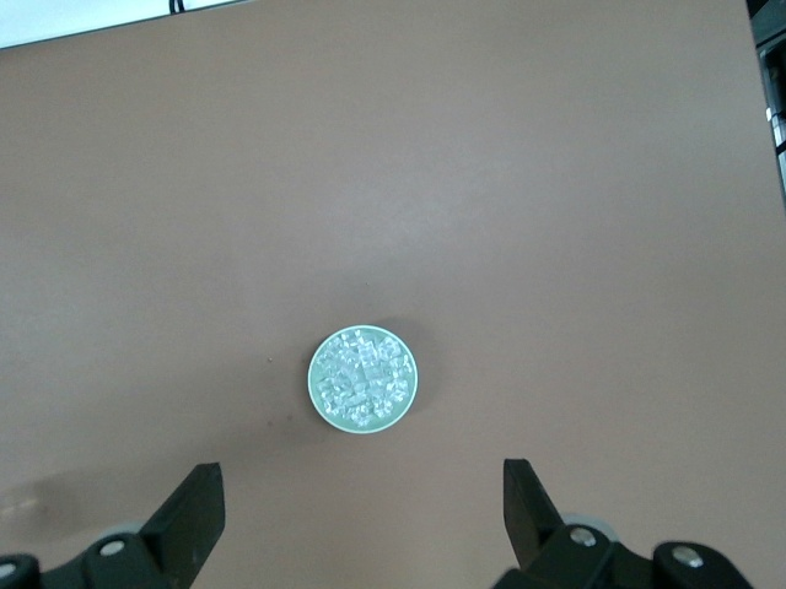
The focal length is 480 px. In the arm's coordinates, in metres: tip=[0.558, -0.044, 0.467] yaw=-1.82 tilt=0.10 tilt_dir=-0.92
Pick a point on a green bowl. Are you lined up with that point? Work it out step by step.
Green bowl: at (364, 368)
Going straight down, the gripper lands at: (363, 330)
Offset right in the picture ~ 0.000 m
Offset up in the picture ~ -0.049 m
Picture right, in the arm's axes = (cos(yaw), sin(yaw)) = (cos(-1.82), sin(-1.82)) = (-0.247, -0.969)
Picture up, in the arm's axes = (-sin(yaw), cos(yaw)) = (0.969, -0.247)
Move = offset right * picture right + offset up * picture up = 0.000 * (-0.247, -0.969) + (-0.049) * (0.969, -0.247) = (-0.047, 0.012) m
Goal = tip + move = (0.558, -0.044) + (-0.047, 0.012) = (0.511, -0.032) m
Distance to move = sqrt((-0.047)**2 + 0.012**2) = 0.049 m
Lined up (within 0.02 m)? 0.049 >= 0.02, so no
